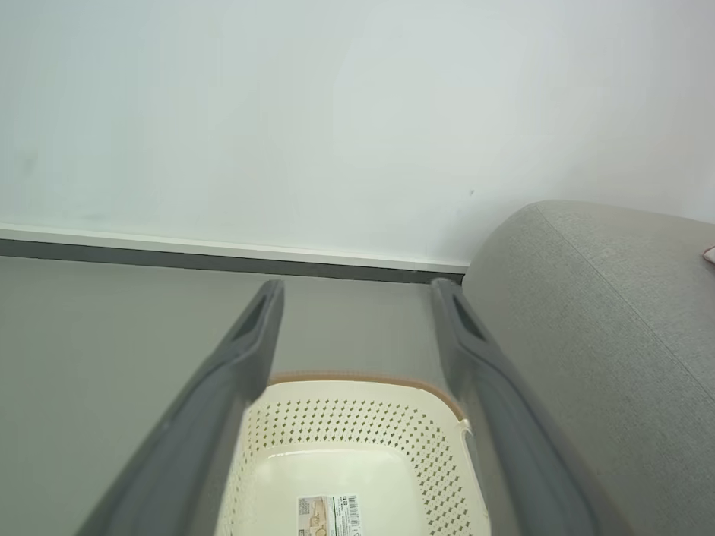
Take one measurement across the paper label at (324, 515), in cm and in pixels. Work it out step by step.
Physical size ≈ 8.5 cm
Edge pixels: (298, 515), (359, 515)
Apparent size = 359 − 298 = 61 px
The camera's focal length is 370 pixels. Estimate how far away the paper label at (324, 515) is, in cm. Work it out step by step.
Distance = focal length × physical size / apparent size = 370 × 8.5 / 61 = 51.6 cm
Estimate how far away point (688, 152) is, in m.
0.778
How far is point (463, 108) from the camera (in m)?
0.629
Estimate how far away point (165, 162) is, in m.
0.594
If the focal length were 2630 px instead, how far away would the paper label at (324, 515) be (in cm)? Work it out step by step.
Distance = focal length × physical size / apparent size = 2630 × 8.5 / 61 = 366.5 cm
